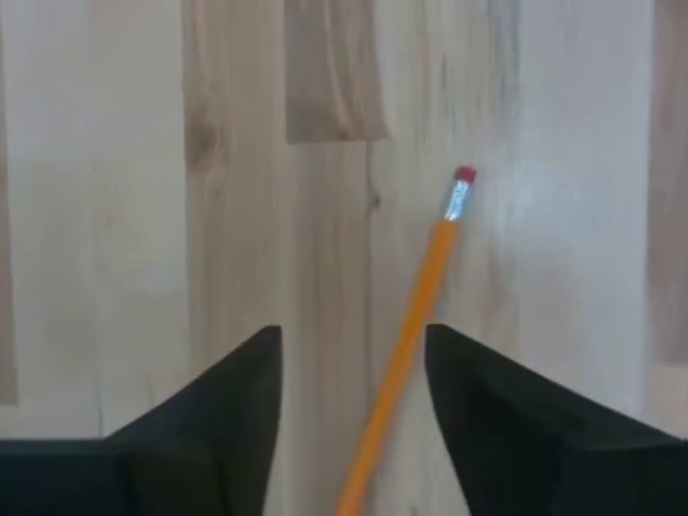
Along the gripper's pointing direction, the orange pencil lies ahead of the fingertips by 7.3cm.
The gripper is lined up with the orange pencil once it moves 4.1cm right and 0.5cm up.
